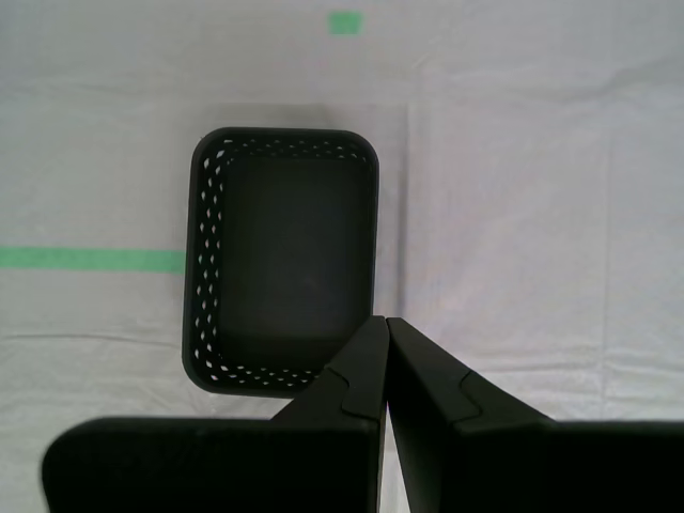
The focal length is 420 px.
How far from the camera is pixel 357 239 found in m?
0.35

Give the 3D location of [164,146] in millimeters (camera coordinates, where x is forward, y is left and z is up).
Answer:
(361, 162, 98)

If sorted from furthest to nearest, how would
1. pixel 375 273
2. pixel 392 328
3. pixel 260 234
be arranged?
pixel 260 234, pixel 375 273, pixel 392 328

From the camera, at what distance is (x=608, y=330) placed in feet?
1.13

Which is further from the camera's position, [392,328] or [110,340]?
[110,340]

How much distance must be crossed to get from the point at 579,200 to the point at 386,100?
182mm

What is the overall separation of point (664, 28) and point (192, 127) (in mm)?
403

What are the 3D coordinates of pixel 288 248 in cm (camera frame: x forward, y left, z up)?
(35.4, 5.2, 0.9)

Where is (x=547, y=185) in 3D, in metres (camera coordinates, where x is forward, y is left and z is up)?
(0.346, -0.166, 0.061)

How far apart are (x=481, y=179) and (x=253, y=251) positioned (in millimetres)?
202

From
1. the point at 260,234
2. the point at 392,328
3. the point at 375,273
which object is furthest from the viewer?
the point at 260,234

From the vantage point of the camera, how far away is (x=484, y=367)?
13.68 inches

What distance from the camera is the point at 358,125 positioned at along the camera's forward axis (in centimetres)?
35.3

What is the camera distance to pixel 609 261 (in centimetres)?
34.4

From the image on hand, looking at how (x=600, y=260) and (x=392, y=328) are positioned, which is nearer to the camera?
(x=392, y=328)

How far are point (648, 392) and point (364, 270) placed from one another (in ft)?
0.84

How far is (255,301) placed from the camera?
35.5cm

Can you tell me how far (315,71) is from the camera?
0.35 metres

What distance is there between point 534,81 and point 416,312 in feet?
0.71

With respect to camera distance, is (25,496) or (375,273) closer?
(375,273)

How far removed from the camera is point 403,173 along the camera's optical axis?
0.35 m

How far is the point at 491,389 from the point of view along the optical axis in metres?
0.07

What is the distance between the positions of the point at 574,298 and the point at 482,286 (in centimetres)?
7.7
